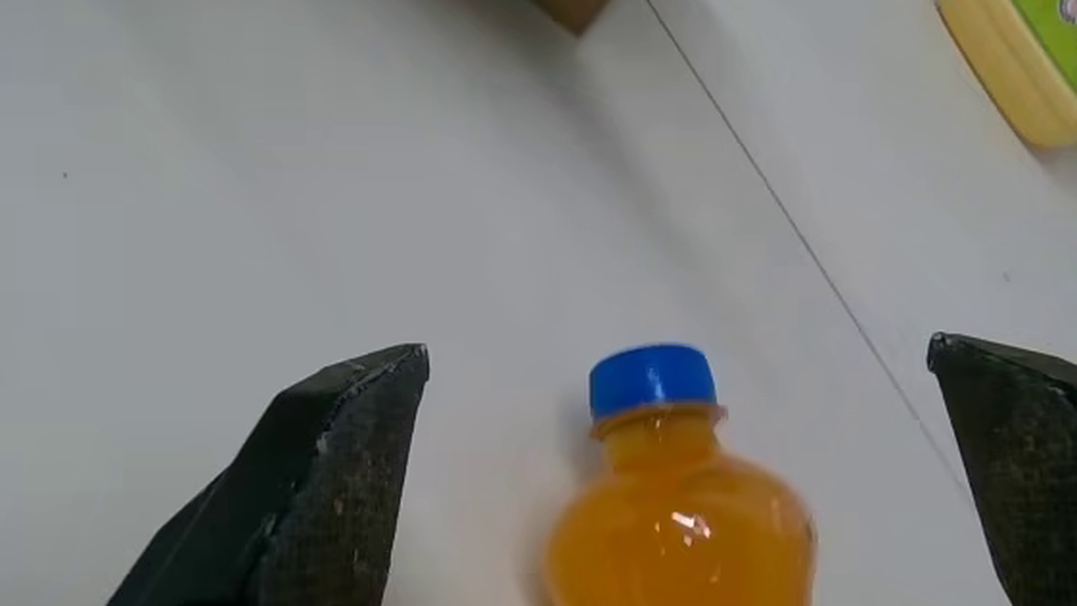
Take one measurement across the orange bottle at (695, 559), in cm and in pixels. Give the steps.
True size ≈ 5.6 cm
Edge pixels: (547, 581), (814, 543)
Size in pixels = √((814 - 547)² + (581 - 543)²) = 270 px
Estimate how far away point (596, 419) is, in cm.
16.2
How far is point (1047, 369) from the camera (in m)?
0.080
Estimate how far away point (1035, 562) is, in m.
0.077
